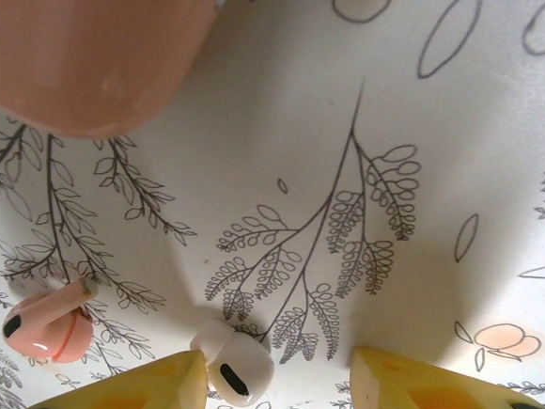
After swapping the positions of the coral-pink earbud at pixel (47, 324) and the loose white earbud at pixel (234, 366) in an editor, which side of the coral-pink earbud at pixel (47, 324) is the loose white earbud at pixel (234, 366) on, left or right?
left
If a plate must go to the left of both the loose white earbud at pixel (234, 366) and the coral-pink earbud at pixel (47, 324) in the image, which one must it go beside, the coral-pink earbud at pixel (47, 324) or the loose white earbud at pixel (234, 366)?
the coral-pink earbud
